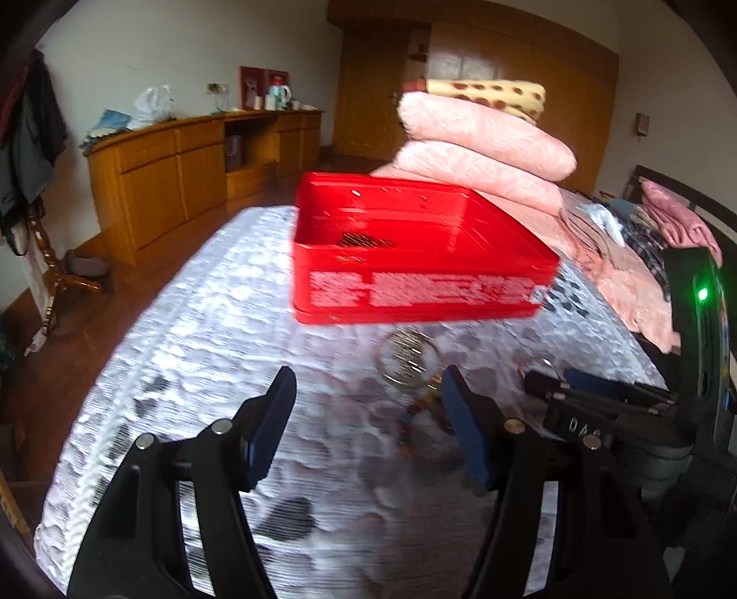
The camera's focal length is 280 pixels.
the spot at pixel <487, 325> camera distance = 0.247 meters.
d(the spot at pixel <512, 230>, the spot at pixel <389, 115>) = 3.850 meters.
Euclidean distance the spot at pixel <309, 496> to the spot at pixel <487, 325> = 0.205 meters.
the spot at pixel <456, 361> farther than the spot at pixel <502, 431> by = 0.137 meters.
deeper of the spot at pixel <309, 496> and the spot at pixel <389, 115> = The spot at pixel <389, 115>.
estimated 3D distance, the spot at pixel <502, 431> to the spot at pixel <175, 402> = 0.185 meters.
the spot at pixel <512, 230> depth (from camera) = 0.306 meters.
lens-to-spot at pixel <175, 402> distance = 0.146 meters.
